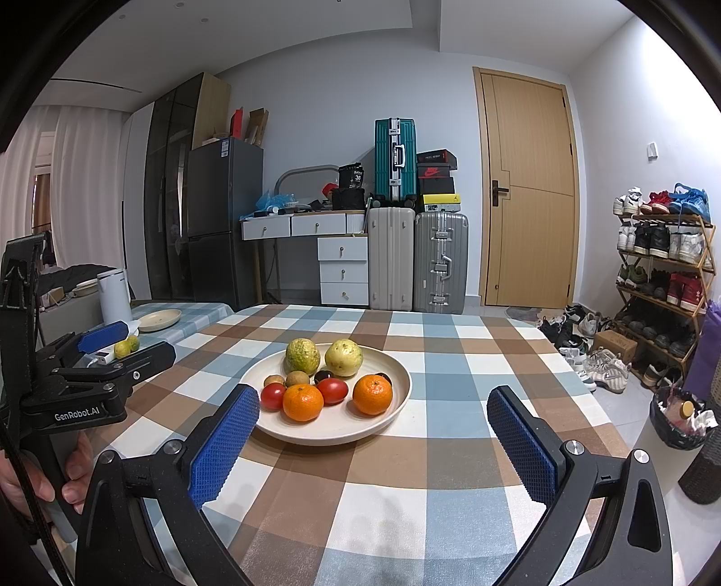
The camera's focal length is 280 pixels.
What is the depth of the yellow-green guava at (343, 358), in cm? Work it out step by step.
Real span ≈ 4.7 cm
Endpoints: (330, 346), (357, 371)
Span in pixels = √((357 − 330)² + (371 − 346)²) = 37 px
Depth = focal length × real span / span in pixels = 280 × 4.7 / 37 = 35.6 cm
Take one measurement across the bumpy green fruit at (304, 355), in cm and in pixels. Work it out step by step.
Real span ≈ 4.8 cm
Endpoints: (286, 351), (320, 360)
Span in pixels = √((320 − 286)² + (360 − 351)²) = 35 px
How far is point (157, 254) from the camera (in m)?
2.244
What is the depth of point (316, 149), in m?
2.161
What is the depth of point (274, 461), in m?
0.217
